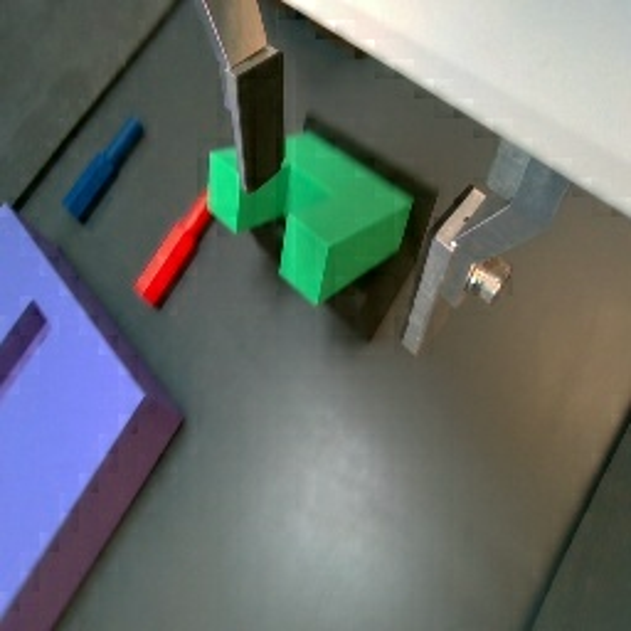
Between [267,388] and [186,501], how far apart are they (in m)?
0.085

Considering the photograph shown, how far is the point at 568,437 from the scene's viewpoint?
23.3cm

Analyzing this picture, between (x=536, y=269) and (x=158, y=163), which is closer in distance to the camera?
(x=536, y=269)

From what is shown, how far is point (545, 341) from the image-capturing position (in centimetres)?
25.2

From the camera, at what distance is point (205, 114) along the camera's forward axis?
1.313 feet

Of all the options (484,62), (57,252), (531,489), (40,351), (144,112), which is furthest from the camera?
(144,112)

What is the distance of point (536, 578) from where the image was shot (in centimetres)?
21.6

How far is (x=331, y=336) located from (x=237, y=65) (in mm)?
177

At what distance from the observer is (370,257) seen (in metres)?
0.256

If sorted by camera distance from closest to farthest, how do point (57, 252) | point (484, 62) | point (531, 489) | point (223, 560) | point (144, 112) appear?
point (484, 62) < point (531, 489) < point (223, 560) < point (57, 252) < point (144, 112)

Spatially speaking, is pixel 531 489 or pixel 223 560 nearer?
pixel 531 489

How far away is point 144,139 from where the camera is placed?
0.413m

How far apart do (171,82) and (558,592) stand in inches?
18.83

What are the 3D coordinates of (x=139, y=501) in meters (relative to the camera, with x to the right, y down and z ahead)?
(-0.127, 0.104, 0.289)

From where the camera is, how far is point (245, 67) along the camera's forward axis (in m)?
0.137

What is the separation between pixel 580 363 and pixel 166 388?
0.976ft

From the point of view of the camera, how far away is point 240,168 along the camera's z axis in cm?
15.8

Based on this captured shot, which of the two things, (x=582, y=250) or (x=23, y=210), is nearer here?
(x=582, y=250)

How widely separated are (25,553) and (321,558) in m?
0.185

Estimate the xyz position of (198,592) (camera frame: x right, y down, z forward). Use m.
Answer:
(-0.074, 0.139, 0.258)

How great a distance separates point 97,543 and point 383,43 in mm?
306

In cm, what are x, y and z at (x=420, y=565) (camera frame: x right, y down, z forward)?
(6.8, 11.2, 23.2)

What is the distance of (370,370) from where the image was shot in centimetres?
27.5
